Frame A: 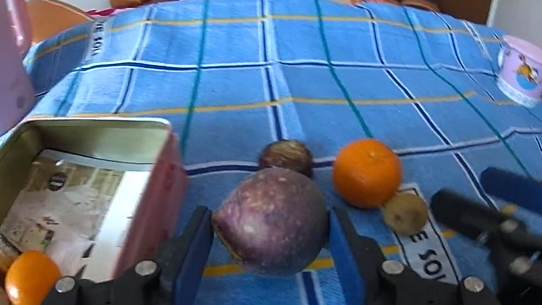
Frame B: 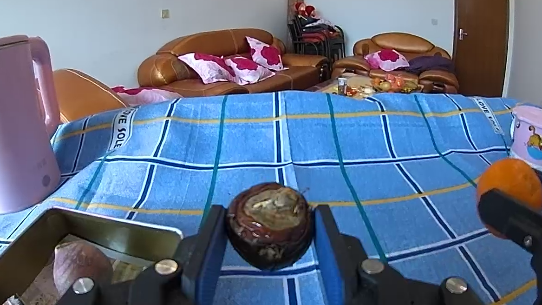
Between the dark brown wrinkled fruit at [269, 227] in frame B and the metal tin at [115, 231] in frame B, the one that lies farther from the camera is the metal tin.
